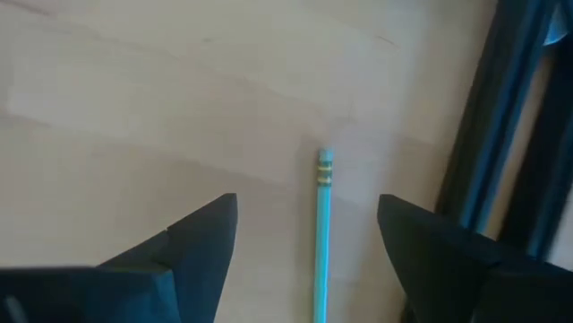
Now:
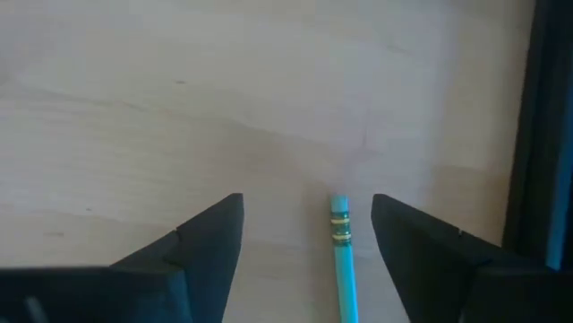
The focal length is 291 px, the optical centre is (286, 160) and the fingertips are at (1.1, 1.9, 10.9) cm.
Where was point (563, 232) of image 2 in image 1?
[476, 195]
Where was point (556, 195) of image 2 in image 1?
[477, 168]
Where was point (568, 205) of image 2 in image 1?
[482, 179]
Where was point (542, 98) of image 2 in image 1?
[482, 93]
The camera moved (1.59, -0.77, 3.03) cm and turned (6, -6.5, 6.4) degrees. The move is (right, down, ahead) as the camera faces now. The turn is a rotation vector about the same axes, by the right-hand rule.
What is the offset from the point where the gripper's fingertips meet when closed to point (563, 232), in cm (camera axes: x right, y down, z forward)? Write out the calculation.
In image 1: (476, 195)
Lens distortion: small
Without the rotation = (476, 195) rotated by (-6, 6.5, -6.4) degrees = (535, 205)
Disparity in x = 535 - 563 = -28 px
Pixels from centre = 535 - 286 = 249 px
Depth = (focal length · move right - pixels from centre · move ahead) / disparity = (291 · 1.59 - 249 · 3.03) / (-28) = (462.69 - 754.47) / (-28) = -291.78 / (-28) = 10.4 cm
Right of the camera ≈ 10.1 cm
Down from the camera ≈ 2.6 cm
Offset = (right, down, depth) - fingertips = (10.1, 2.6, 10.4) - (1.1, 1.9, 10.9) = (9.0, 0.7, -0.5) cm
Is that point where the fingertips would close? no
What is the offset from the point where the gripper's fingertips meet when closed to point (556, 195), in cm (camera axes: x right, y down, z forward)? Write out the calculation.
In image 1: (477, 168)
Lens distortion: small
Without the rotation = (477, 168) rotated by (-6, 6.5, -6.4) degrees = (531, 175)
Disparity in x = 531 - 556 = -25 px
Pixels from centre = 531 - 286 = 245 px
Depth = (focal length · move right - pixels from centre · move ahead) / disparity = (291 · 1.59 - 245 · 3.03) / (-25) = (462.69 - 742.35) / (-25) = -279.66 / (-25) = 11.2 cm
Right of the camera ≈ 10.6 cm
Down from the camera ≈ 1.4 cm
Offset = (right, down, depth) - fingertips = (10.6, 1.4, 11.2) - (1.1, 1.9, 10.9) = (9.5, -0.5, 0.3) cm
Is that point where the fingertips would close? no
